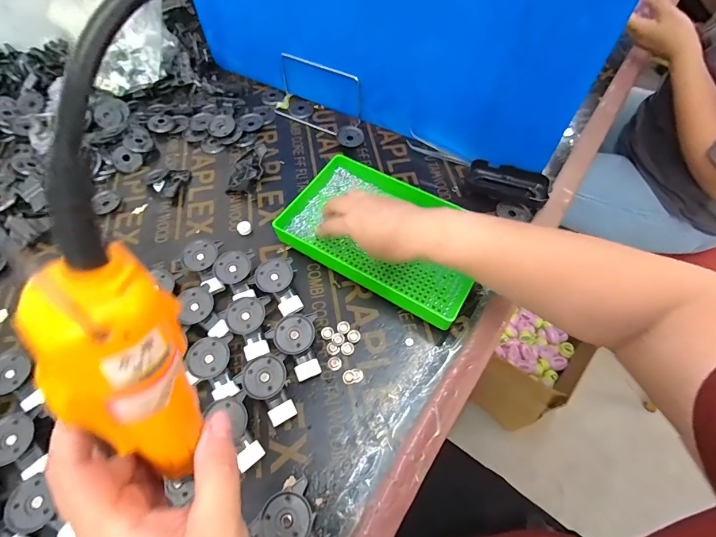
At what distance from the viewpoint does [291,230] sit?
1.538 feet

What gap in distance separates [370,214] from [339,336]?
0.456 ft

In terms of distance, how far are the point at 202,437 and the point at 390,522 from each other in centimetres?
21.3

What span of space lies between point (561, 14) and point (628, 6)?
6.9 centimetres

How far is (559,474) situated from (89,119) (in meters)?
1.293

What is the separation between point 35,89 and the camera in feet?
2.002

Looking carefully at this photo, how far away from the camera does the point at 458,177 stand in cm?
53.3

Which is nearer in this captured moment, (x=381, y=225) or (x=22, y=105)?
(x=381, y=225)

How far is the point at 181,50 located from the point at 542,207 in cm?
67.0

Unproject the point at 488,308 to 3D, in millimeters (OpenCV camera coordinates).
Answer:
(150, 46, 421)

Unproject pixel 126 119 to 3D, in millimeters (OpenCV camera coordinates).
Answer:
(-381, -245, 598)

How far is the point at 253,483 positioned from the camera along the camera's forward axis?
1.121ft

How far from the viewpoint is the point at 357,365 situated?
1.301ft

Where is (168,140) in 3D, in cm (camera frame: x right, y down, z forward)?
(-30.7, -20.7, 59.1)

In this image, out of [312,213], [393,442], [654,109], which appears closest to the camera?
[393,442]

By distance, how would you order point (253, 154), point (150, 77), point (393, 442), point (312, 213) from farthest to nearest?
point (150, 77) > point (253, 154) > point (312, 213) > point (393, 442)

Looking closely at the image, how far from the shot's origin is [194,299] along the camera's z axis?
0.413m

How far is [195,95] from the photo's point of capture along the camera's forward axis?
627 millimetres

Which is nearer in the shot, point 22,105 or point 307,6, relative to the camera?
point 307,6

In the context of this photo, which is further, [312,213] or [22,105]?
[22,105]

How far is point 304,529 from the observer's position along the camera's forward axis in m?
0.303

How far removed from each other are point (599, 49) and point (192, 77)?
0.605 metres

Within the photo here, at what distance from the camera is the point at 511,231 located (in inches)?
13.76
